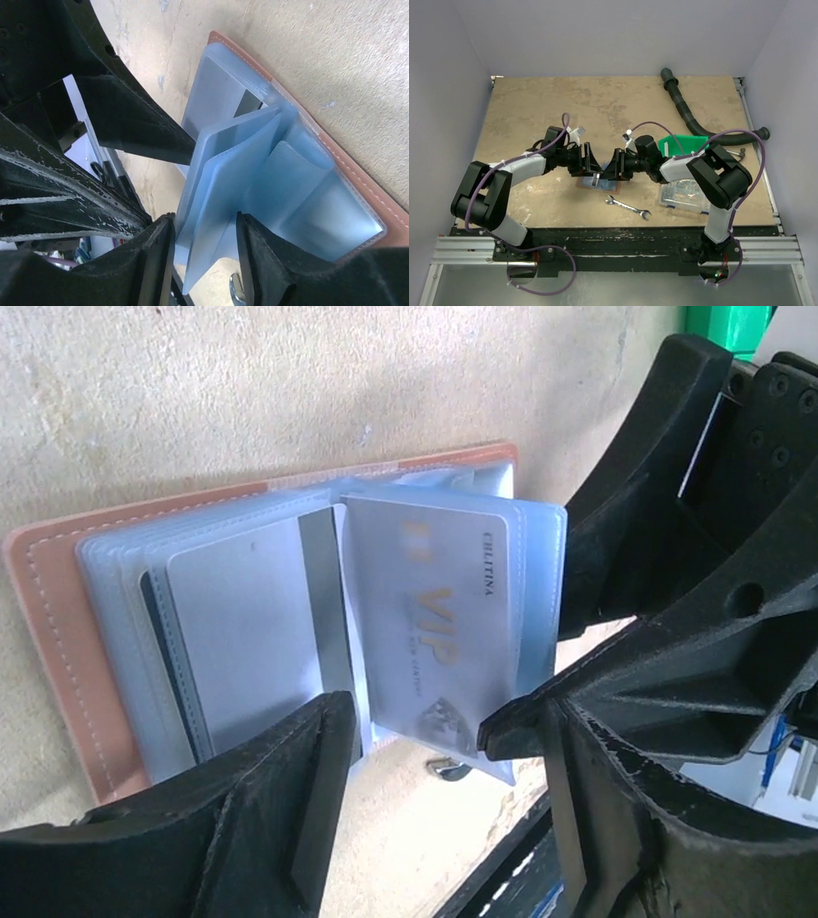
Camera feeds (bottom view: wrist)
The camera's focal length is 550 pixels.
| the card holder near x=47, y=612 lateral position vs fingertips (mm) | left 85 |
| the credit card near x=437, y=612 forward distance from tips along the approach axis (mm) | 23 |
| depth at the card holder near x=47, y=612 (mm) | 118 |
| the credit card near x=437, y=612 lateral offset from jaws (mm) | left 3 |
